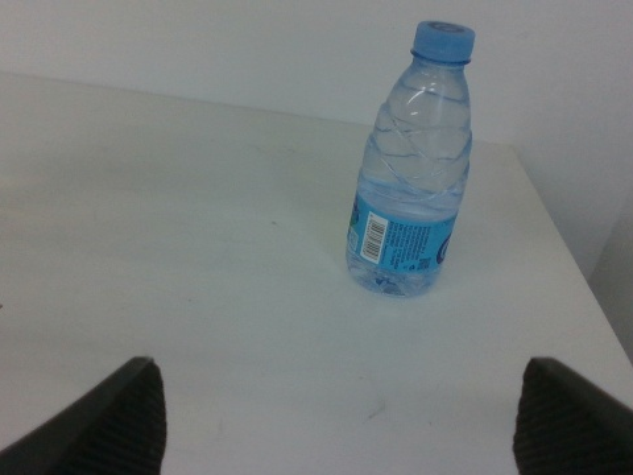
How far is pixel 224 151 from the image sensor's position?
1.769ft

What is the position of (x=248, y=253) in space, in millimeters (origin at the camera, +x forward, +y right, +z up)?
(412, -47, -11)

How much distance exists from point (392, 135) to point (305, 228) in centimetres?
12.8

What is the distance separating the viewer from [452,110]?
0.330 m

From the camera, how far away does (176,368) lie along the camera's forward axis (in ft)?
1.038

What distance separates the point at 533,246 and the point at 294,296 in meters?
0.210

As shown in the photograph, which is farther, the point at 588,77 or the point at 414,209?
the point at 588,77

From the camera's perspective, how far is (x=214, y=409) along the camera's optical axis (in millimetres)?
296

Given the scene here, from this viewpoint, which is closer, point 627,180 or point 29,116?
point 29,116

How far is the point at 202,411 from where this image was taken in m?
0.295

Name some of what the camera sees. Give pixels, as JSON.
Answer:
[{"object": "water bottle", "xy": [414, 172]}]

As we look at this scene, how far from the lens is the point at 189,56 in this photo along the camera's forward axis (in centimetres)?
60.9

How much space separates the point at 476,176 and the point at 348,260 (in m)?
0.230

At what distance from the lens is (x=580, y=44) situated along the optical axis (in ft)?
1.919

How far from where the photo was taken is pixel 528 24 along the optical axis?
1.897 feet

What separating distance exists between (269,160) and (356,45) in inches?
6.29

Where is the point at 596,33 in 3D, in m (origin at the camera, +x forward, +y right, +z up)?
(0.579, 0.270, 0.196)
